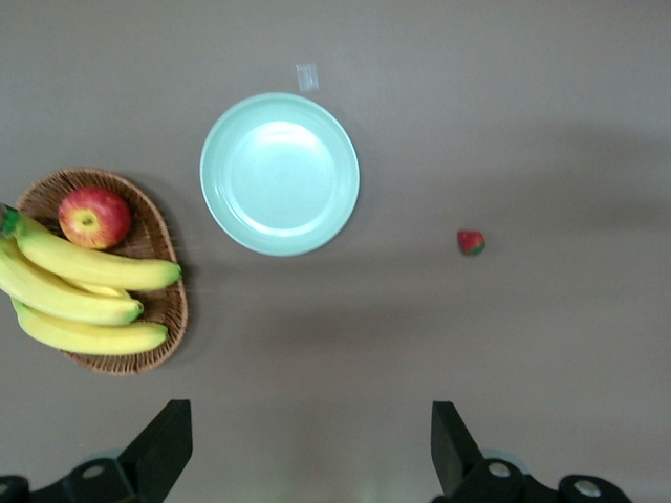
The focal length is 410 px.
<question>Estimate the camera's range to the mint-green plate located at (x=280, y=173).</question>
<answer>52.2cm</answer>
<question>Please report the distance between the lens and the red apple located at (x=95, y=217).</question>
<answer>46.7cm</answer>
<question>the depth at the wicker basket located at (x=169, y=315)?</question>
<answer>54.5cm</answer>
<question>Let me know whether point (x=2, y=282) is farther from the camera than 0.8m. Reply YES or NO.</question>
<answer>NO</answer>
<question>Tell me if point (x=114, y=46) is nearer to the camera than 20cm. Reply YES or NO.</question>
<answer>NO</answer>
